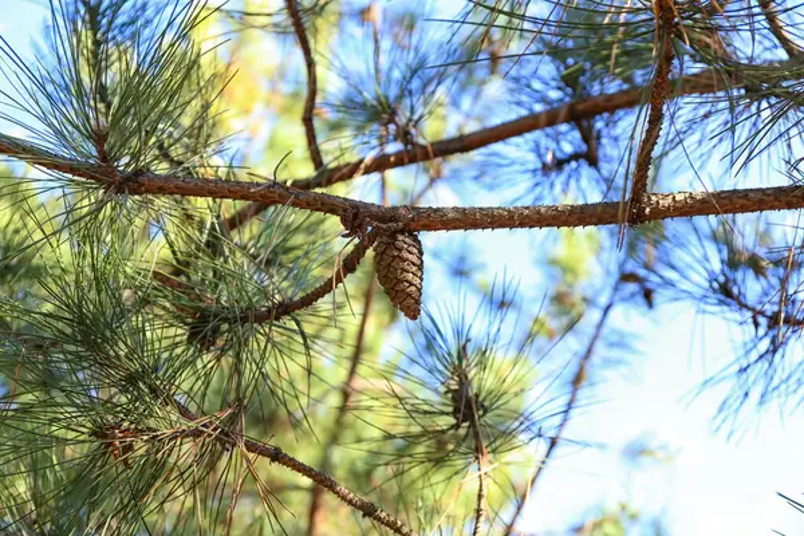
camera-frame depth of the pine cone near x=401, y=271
109.6 cm
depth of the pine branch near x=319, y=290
119.0 cm
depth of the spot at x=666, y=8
99.5 cm
